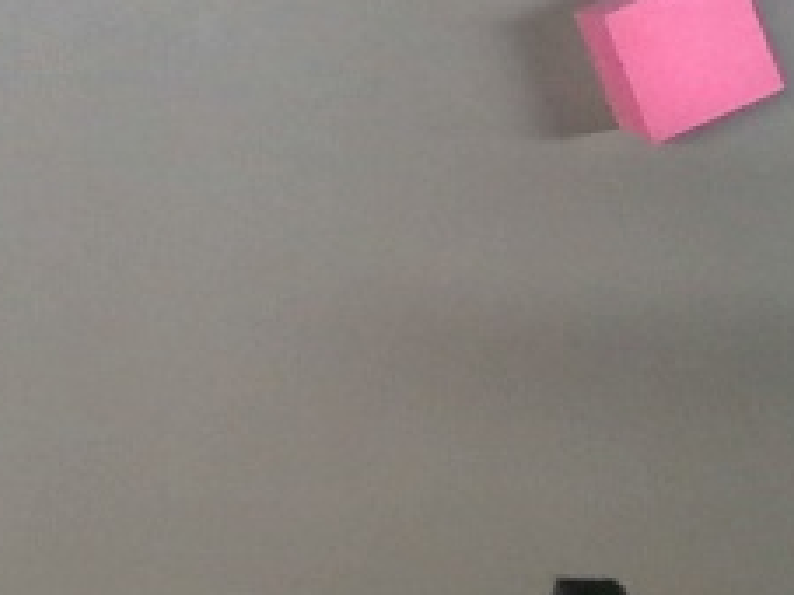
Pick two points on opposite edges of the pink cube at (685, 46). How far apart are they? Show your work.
Actual size ≈ 6.8 cm
Opposite edges: (604, 82), (758, 16)
Apparent size = √((758 - 604)² + (82 - 16)²) = 168 px
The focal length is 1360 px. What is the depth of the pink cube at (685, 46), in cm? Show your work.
Distance = focal length · actual size / apparent size = 1360 · 6.8 / 168 = 55.0 cm
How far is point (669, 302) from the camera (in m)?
0.64
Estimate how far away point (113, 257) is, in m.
0.65
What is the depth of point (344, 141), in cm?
63.8
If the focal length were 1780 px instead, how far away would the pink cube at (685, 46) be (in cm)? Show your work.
Distance = focal length · actual size / apparent size = 1780 · 6.8 / 168 = 72.0 cm
